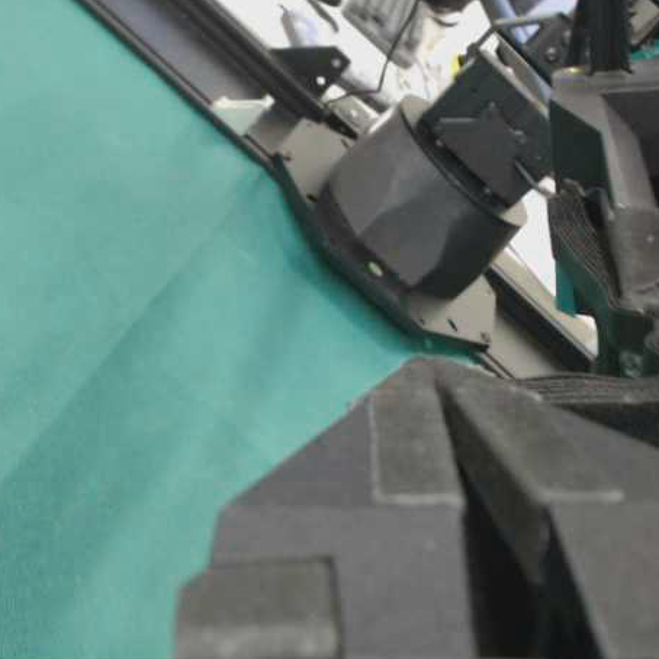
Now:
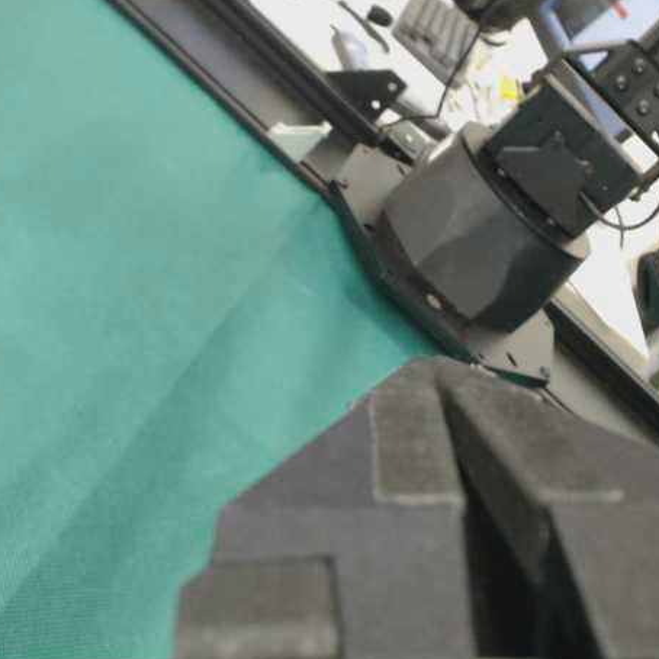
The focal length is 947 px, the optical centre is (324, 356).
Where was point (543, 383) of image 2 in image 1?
[484, 348]
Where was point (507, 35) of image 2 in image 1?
[459, 16]
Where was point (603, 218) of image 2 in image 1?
[537, 186]
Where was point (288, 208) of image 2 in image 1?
[231, 179]
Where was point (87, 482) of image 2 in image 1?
[29, 435]
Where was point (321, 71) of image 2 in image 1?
[266, 48]
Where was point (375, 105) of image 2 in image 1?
[320, 81]
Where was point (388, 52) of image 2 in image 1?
[337, 31]
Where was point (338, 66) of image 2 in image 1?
[287, 44]
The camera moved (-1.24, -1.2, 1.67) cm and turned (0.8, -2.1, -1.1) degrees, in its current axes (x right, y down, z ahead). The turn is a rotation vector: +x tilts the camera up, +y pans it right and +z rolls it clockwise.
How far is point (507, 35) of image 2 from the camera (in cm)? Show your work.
Same point in image 1: (459, 16)
Lens distortion: small
Corrected for the turn = (459, 16) rotated by (-0.8, 2.1, 1.1) degrees = (500, 32)
Disparity in x = 500 - 507 = -7 px, too small to triangulate
Estimated depth ≈ 165.2 cm
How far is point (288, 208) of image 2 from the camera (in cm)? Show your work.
Same point in image 1: (231, 179)
Lens distortion: small
Corrected for the turn = (231, 179) rotated by (-0.8, 2.1, 1.1) degrees = (269, 192)
Disparity in x = 269 - 288 = -19 px
Pixels from centre = 269 - 324 = -55 px
Depth = (focal length * move right - pixels from centre * move ahead) / disparity = (947 * (-1.24) - (-55) * 1.67) / (-19) = (-1174.28 - (-91.85)) / (-19) = -1082.43 / (-19) = 57.0 cm
